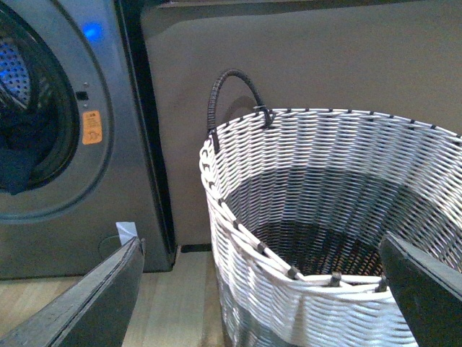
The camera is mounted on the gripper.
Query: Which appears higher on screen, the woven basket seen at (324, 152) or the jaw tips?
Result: The woven basket seen at (324, 152).
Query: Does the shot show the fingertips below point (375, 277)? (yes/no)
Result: No.
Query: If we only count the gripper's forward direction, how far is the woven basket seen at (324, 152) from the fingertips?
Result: About 33.3 centimeters.
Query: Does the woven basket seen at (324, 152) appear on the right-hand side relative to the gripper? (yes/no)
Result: yes
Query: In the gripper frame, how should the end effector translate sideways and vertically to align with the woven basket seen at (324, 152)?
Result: Right by 13.7 centimeters; down by 12.2 centimeters.
